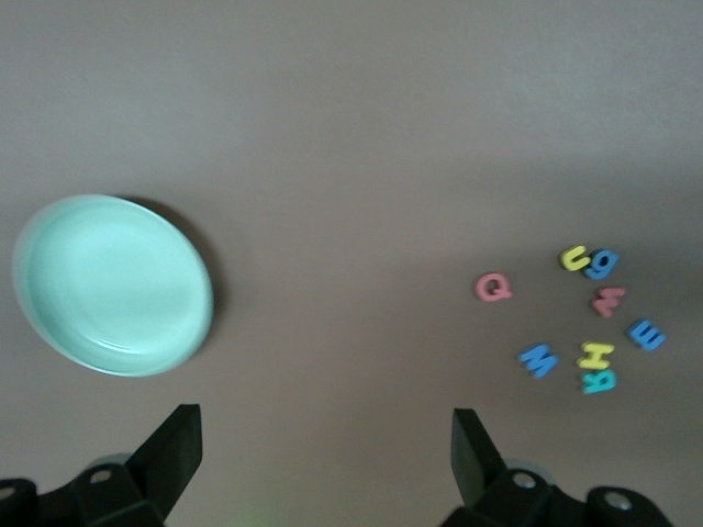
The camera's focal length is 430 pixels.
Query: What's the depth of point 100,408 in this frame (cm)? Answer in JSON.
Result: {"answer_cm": 51.3}
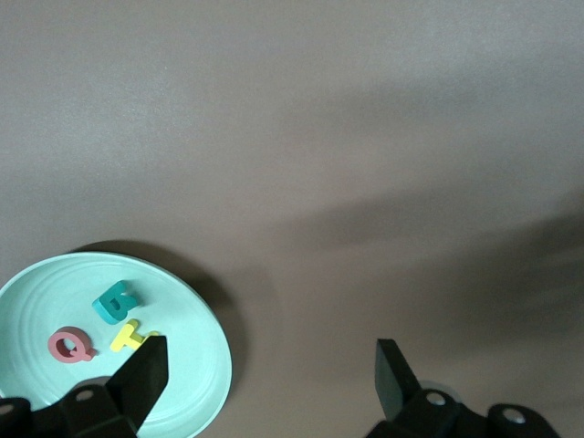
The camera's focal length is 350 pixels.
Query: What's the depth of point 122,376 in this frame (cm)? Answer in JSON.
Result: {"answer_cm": 11.6}
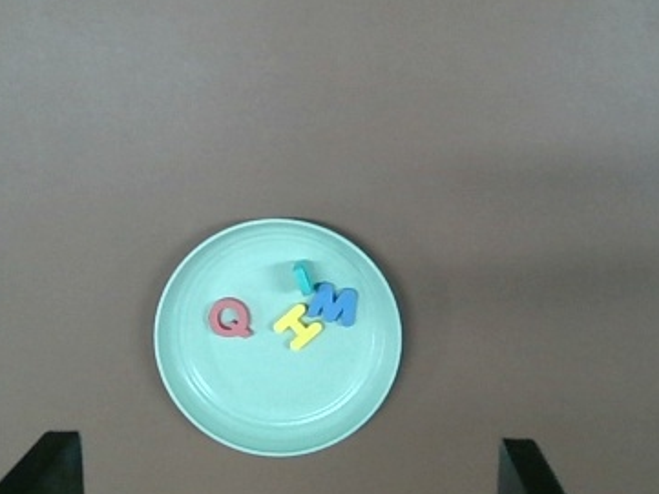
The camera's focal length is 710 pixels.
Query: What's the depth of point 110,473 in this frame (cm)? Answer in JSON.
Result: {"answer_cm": 62.4}
